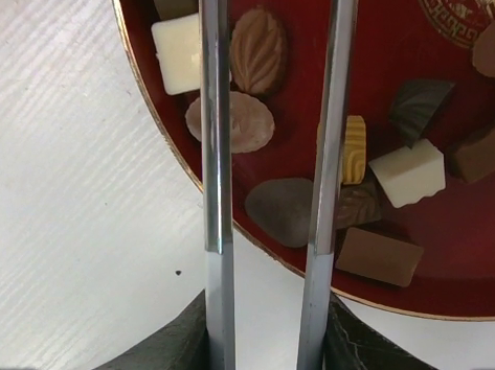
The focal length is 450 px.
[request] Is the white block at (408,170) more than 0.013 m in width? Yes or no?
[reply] yes
